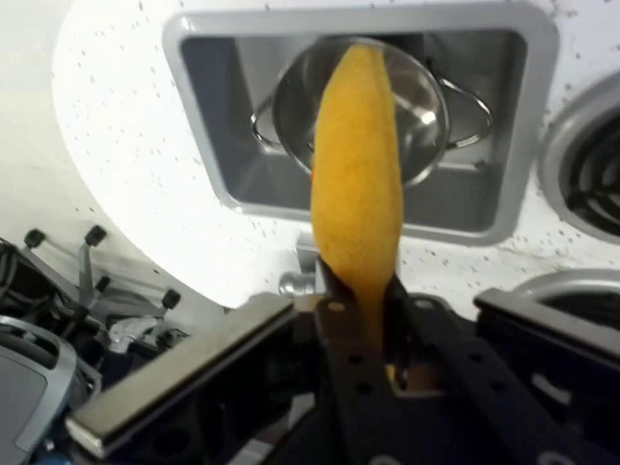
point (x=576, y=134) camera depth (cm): 29
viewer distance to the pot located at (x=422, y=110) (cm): 33
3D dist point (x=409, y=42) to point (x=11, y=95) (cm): 146
